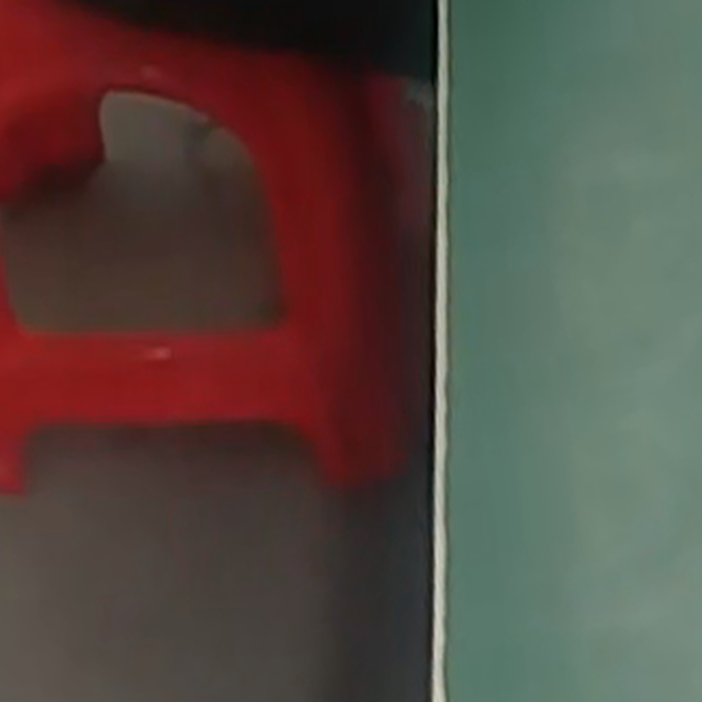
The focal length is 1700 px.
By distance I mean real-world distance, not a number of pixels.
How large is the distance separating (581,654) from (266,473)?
963mm

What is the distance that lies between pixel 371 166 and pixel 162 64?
0.136 metres

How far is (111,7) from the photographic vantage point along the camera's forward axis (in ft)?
3.059

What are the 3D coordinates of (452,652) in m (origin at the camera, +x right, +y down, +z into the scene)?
(0.017, 0.052, 0.293)

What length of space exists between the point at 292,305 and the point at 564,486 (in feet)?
2.745

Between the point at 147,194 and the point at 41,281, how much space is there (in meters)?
0.128

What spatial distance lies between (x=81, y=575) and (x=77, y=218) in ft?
1.228

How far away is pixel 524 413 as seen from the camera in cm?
33.0

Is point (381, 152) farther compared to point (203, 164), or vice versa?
point (203, 164)

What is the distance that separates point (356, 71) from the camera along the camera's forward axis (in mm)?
942

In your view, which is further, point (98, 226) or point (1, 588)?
point (98, 226)

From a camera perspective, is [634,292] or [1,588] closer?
[634,292]

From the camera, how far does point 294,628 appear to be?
1328 mm

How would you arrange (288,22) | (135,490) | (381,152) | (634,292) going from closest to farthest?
(634,292) → (288,22) → (381,152) → (135,490)

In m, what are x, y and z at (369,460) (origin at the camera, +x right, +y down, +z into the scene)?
(0.013, 0.079, 1.233)

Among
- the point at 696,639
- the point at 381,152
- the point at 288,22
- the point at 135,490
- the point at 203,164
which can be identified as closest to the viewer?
the point at 696,639

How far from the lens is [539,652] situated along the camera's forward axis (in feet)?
0.959

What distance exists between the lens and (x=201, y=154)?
1458 mm

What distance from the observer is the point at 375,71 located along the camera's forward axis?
943 mm

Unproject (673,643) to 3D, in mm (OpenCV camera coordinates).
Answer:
(56, 51, 294)

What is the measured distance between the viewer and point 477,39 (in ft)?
1.329

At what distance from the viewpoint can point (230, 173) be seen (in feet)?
4.683

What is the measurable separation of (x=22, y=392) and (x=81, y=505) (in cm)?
12.8
